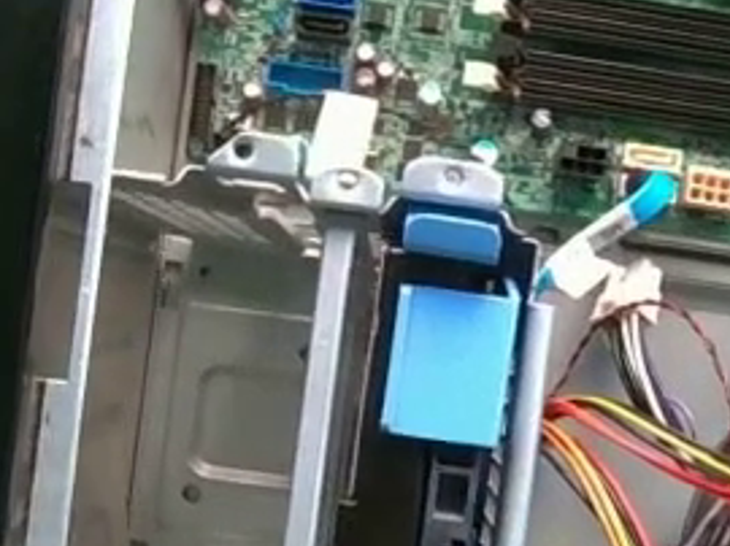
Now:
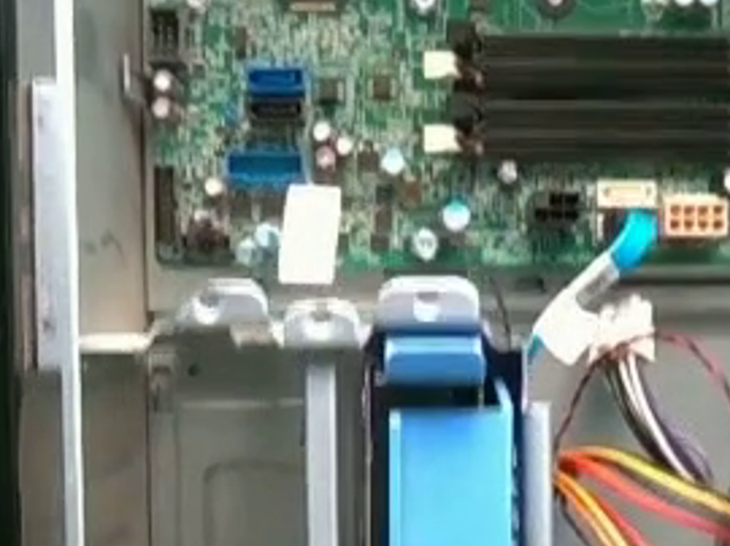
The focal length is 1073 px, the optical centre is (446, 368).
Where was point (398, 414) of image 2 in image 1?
[409, 287]
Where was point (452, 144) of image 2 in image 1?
[491, 81]
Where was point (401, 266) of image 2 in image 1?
hidden
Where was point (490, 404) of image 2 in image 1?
[498, 294]
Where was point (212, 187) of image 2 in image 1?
[251, 91]
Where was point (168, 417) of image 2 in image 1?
[174, 314]
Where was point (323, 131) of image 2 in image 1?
[366, 52]
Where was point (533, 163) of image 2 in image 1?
[567, 115]
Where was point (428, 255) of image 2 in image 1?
hidden
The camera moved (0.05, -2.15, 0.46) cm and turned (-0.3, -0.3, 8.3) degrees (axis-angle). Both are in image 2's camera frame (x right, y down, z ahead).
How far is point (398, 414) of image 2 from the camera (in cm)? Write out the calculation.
Match in image 1: (409, 287)
Lens distortion: small
Without the rotation = (409, 287) rotated by (0.3, 0.3, -8.3) degrees = (403, 287)
Disparity in y = 287 − 414 = -127 px
Pixels from centre = 287 − 368 = -81 px
Depth = (focal length × move down − pixels from centre × move ahead) / disparity = (1073 × (-2.15) − (-81) × 0.46) / (-127) = (-2306.95 − (-37.26)) / (-127) = -2269.69 / (-127) = 17.9 cm
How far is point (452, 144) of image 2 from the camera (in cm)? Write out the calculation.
Match in image 1: (491, 81)
Lens distortion: small
Without the rotation = (491, 81) rotated by (0.3, 0.3, -8.3) degrees = (454, 71)
Disparity in y = 71 − 144 = -73 px
Pixels from centre = 71 − 368 = -297 px
Depth = (focal length × move down − pixels from centre × move ahead) / disparity = (1073 × (-2.15) − (-297) × 0.46) / (-73) = (-2306.95 − (-136.62)) / (-73) = -2170.33 / (-73) = 29.7 cm
